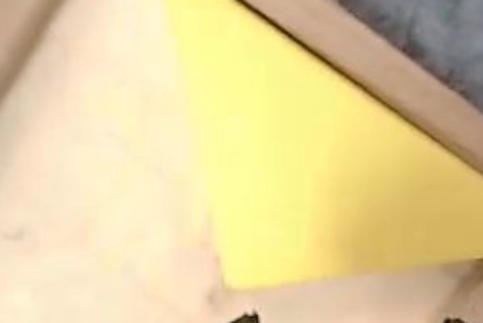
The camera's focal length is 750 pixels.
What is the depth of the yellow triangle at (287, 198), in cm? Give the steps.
True span ≈ 5.0 cm
Edge pixels: (227, 283), (364, 92)
Apparent span = sqrt((364 - 227)^2 + (283 - 92)^2) = 235 px
Distance = focal length * true span / apparent span = 750 * 5.0 / 235 = 16.0 cm
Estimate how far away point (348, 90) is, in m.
0.150
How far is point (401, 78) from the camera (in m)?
0.150
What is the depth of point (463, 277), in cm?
16.6
